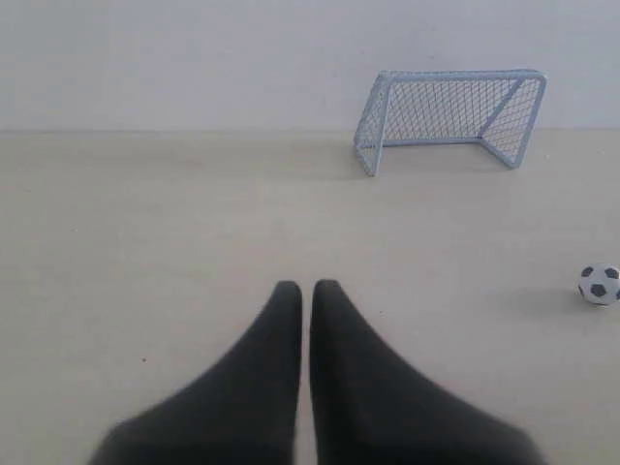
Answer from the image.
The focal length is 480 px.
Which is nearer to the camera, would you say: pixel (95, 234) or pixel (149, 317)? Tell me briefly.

Pixel (149, 317), it seems.

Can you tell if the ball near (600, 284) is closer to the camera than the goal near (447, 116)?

yes

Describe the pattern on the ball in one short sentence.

The ball is white with dark patches, like a classic soccer ball.

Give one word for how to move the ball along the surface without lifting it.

Roll

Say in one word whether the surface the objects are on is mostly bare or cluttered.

Bare

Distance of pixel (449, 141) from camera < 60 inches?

yes

